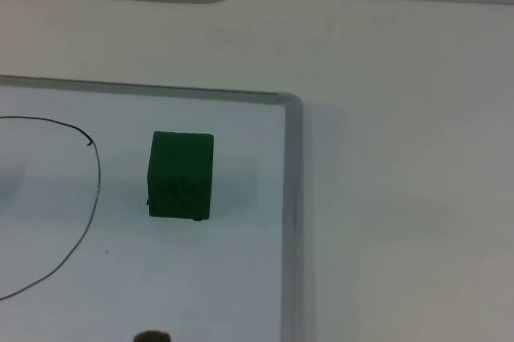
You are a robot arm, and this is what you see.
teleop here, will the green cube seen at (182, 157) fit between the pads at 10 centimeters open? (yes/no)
Yes.
